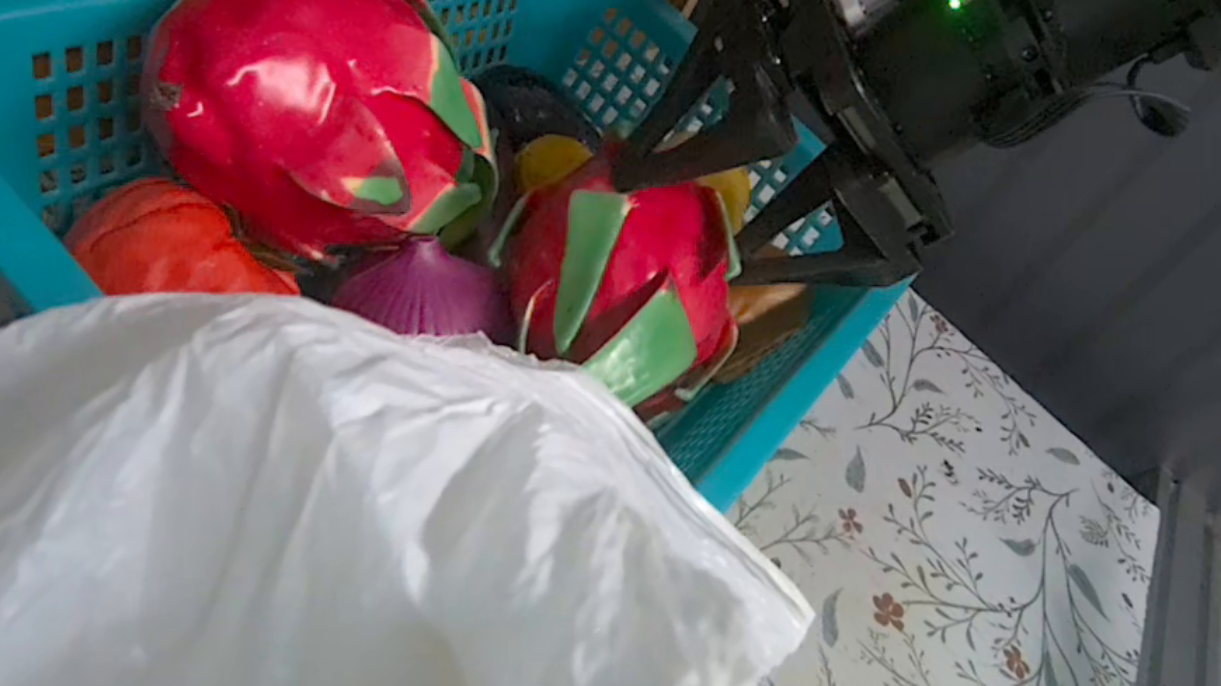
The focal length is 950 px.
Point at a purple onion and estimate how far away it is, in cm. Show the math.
Position in the image: (417, 293)
Edge pixels: (338, 281), (499, 290)
Apparent size = sqrt((499 - 338)^2 + (290 - 281)^2) = 161 px
Physical size: about 5.8 cm
Depth = focal length * physical size / apparent size = 950 * 5.8 / 161 = 34.2 cm
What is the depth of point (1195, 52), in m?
0.313
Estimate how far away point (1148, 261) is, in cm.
64.4
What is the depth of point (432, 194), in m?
0.333
